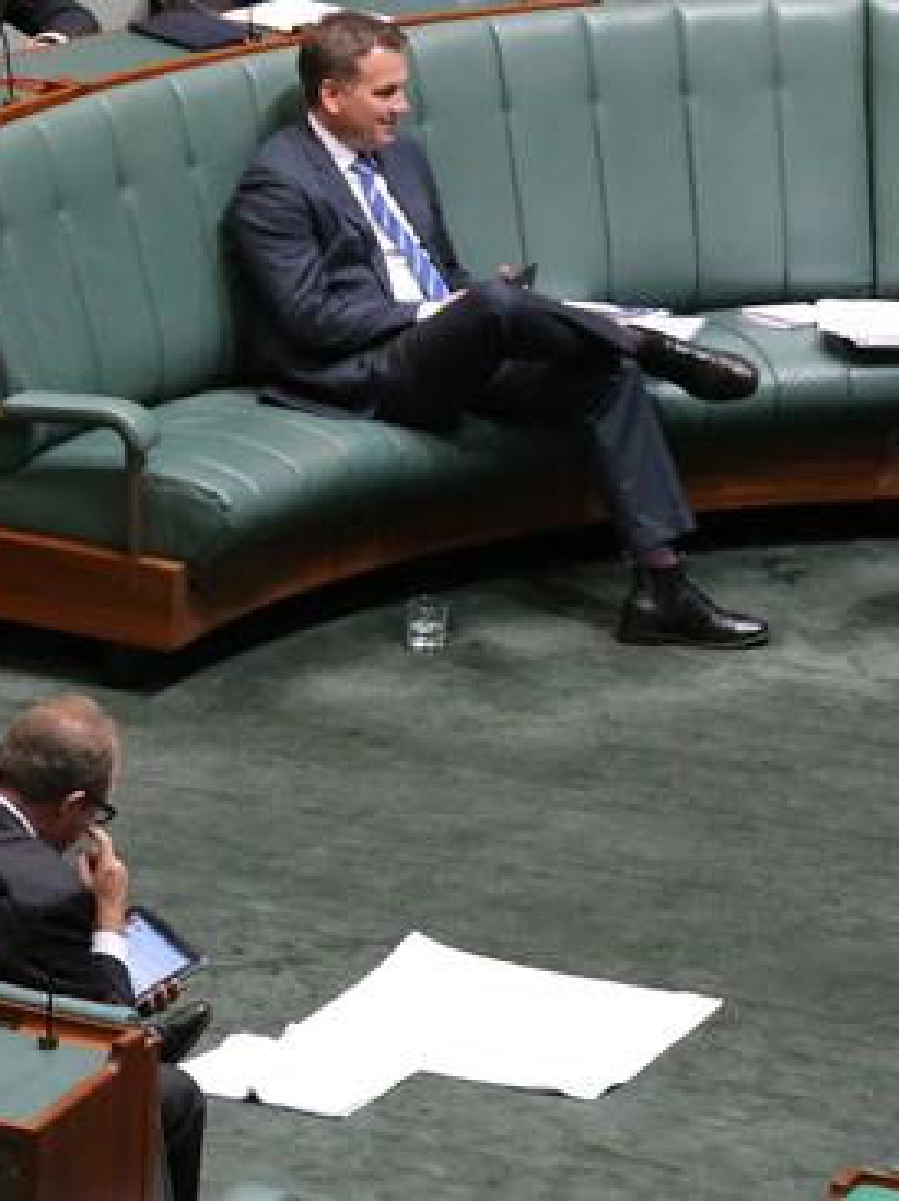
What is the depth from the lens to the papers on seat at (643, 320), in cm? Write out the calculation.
Edges: (562, 302), (702, 330)
Real size across the view ≈ 28.3 cm
Size in the image = sqrt((702 - 562)^2 + (330 - 302)^2) = 143 px
Focal length ≈ 8450 px
Distance from the camera = focal length * real size / size in the image = 8450 * 28.3 / 143 = 1672.3 cm
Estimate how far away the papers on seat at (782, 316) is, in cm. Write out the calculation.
Edges: (740, 314), (816, 311)
Real size across the view ≈ 15.7 cm
Size in the image = sqrt((816 - 740)^2 + (314 - 311)^2) = 76 px
Distance from the camera = focal length * real size / size in the image = 8450 * 15.7 / 76 = 1745.6 cm
